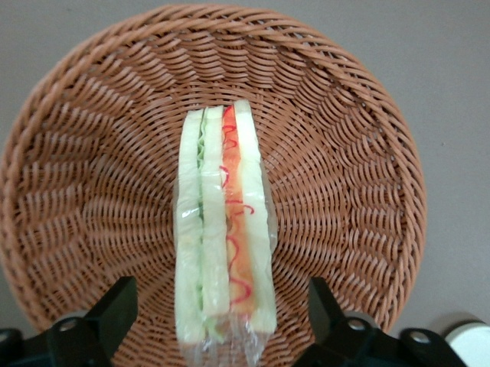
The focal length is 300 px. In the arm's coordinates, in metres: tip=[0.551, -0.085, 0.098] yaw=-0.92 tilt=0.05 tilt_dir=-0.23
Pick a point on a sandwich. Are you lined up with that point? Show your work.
Sandwich: pixel (223, 228)
Going straight down, the gripper lands at: (225, 282)
Gap right in the picture ≈ 0.000 m
Gap up in the picture ≈ 0.033 m
Picture right, in the arm's axes = (cos(yaw), sin(yaw)) = (cos(-0.92), sin(-0.92)) = (0.606, -0.796)
Picture up, in the arm's axes = (-sin(yaw), cos(yaw)) = (0.796, 0.606)
Move = gap right * picture right + gap up * picture up = 0.000 * (0.606, -0.796) + 0.033 * (0.796, 0.606) = (0.026, 0.020) m
Goal = tip + move = (0.551, -0.085) + (0.026, 0.020) = (0.577, -0.065) m
Distance to move = sqrt(0.026^2 + 0.020^2) = 0.033 m
Lined up (within 0.02 m)? 0.033 >= 0.02, so no
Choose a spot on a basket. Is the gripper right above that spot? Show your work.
Basket: pixel (338, 153)
Going straight down, the gripper lands at: (225, 282)
Gap right in the picture ≈ 0.089 m
Gap up in the picture ≈ 0.068 m
Picture right, in the arm's axes = (cos(yaw), sin(yaw)) = (cos(-0.92), sin(-0.92)) = (0.606, -0.796)
Picture up, in the arm's axes = (-sin(yaw), cos(yaw)) = (0.796, 0.606)
Move = gap right * picture right + gap up * picture up = 0.089 * (0.606, -0.796) + 0.068 * (0.796, 0.606) = (0.108, -0.030) m
Goal = tip + move = (0.551, -0.085) + (0.108, -0.030) = (0.659, -0.115) m
Distance to move = sqrt(0.108^2 + (-0.030)^2) = 0.112 m
Lined up (within 0.02 m)? 0.112 >= 0.02, so no
